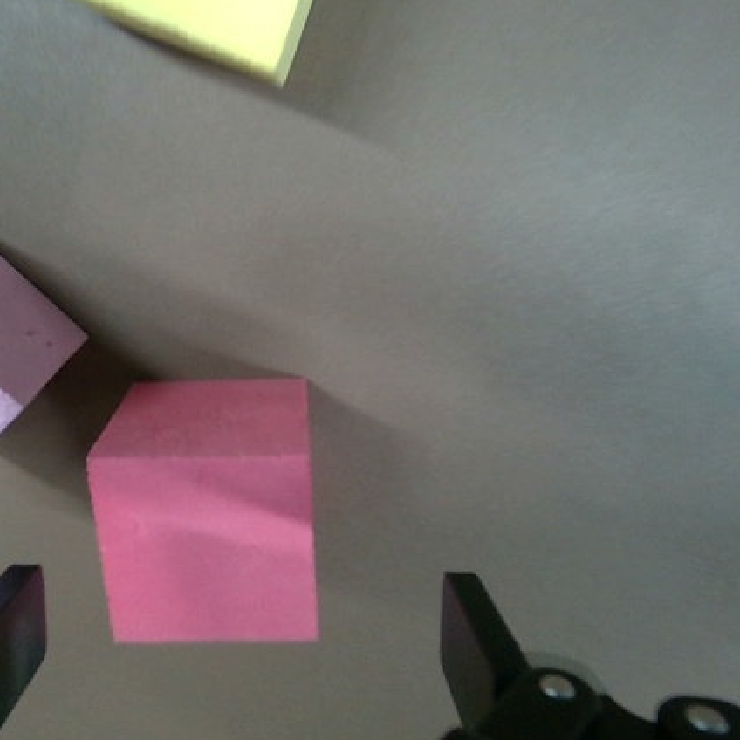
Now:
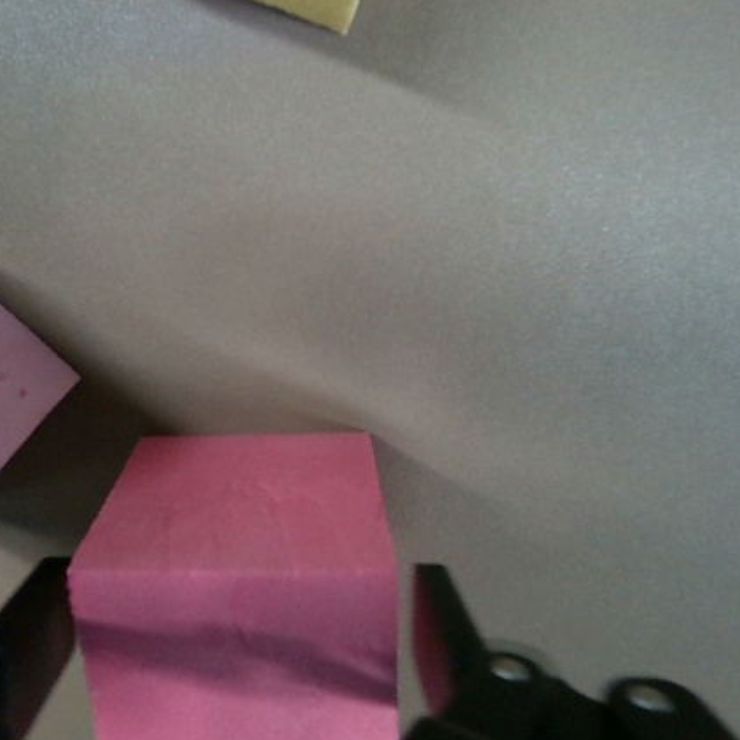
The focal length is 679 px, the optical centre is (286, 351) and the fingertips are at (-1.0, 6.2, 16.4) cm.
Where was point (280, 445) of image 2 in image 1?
[237, 387]
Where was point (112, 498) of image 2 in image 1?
[114, 418]
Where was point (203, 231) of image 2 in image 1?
[180, 227]
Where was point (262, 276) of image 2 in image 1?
[224, 261]
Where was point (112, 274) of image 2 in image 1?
[113, 259]
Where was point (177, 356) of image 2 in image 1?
[161, 320]
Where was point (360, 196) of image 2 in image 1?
[295, 202]
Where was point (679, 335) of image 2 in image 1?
[532, 305]
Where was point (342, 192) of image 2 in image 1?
[282, 199]
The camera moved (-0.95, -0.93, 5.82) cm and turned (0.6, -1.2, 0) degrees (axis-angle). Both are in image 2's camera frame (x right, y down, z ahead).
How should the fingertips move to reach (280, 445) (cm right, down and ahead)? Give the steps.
Match in image 1: (237, 387)
Lens distortion: small
With the camera's turn undone = (237, 387) rotated by (-0.6, 1.2, 0) degrees = (251, 394)
Parallax in y = 394 − 445 = -51 px
Pixels from centre = 394 − 351 = 43 px
Depth = (focal length × move down − pixels from centre × move ahead) / parallax = (679 × (-0.93) − 43 × 5.82) / (-51) = (-631.47 − 250.26) / (-51) = -881.73 / (-51) = 17.3 cm
Right of the camera = (x − centre x) × depth / focal length = (280 − 286) × 17.3 / 679 = -0.2 cm
Down from the camera = (y − centre y) × depth / focal length = (445 − 351) × 17.3 / 679 = 2.4 cm
From the fingertips = (right, down, depth) − fingertips = (-0.2, 2.4, 17.3) − (-1.0, 6.2, 16.4) = (0.8, -3.8, 0.9) cm
Would the fingertips close on that exact spot? no
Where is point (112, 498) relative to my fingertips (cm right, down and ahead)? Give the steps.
Match in image 1: (114, 418)
Lens distortion: small
With the camera's turn undone = (114, 418) rotated by (-0.6, 1.2, 0) degrees = (129, 425)
Parallax in y = 425 − 498 = -73 px
Pixels from centre = 425 − 351 = 74 px
Depth = (focal length × move down − pixels from centre × move ahead) / parallax = (679 × (-0.93) − 74 × 5.82) / (-73) = (-631.47 − 430.68) / (-73) = -1062.15 / (-73) = 14.6 cm
Right of the camera = (x − centre x) × depth / focal length = (112 − 286) × 14.6 / 679 = -3.7 cm
Down from the camera = (y − centre y) × depth / focal length = (498 − 351) × 14.6 / 679 = 3.2 cm
From the fingertips = (right, down, depth) − fingertips = (-3.7, 3.2, 14.6) − (-1.0, 6.2, 16.4) = (-2.7, -3.0, -1.8) cm
Would the fingertips close on that exact spot? no
